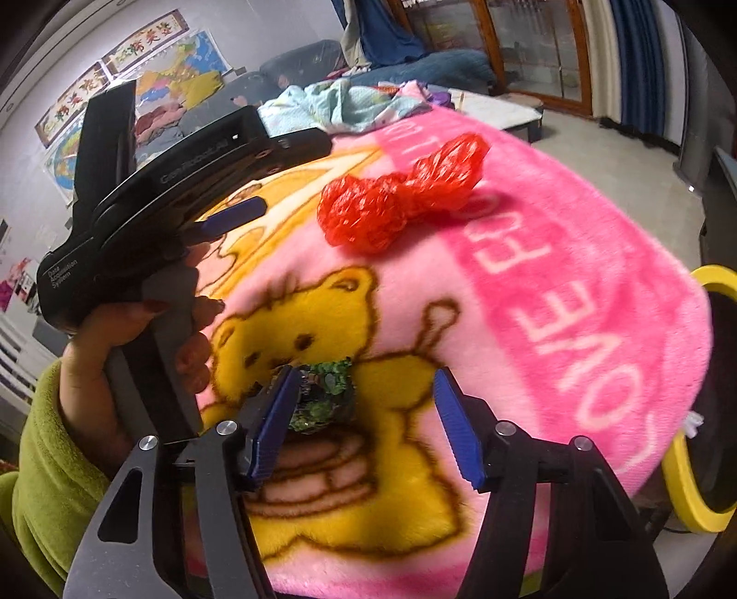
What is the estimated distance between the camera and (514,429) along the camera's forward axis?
72 mm

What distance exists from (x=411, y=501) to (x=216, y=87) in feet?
9.910

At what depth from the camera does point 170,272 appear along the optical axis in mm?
114

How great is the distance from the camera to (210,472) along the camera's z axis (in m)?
0.055

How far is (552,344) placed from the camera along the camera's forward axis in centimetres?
12.9

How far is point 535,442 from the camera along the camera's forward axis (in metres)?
0.065

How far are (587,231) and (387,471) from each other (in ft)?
0.688

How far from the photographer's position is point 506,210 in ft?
0.653

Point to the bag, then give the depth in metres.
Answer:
(400, 198), 0.196 metres

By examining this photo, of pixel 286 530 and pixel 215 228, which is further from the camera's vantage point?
pixel 215 228

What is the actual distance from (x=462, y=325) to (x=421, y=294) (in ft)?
0.118

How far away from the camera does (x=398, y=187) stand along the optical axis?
0.195m

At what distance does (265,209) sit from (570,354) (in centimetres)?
24.3

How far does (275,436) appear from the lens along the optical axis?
83 mm

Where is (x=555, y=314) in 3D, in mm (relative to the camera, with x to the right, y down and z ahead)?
(110, 7, 137)

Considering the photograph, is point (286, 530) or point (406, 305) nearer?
point (286, 530)

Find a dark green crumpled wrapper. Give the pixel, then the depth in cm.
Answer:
[324,396], 14.6 cm

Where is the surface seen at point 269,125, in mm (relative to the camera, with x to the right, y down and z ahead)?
(-187, -341, 445)

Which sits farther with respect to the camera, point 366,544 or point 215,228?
point 215,228

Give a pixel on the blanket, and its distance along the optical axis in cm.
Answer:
(576, 286), 14.1 cm

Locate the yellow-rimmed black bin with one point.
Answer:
[691,489]
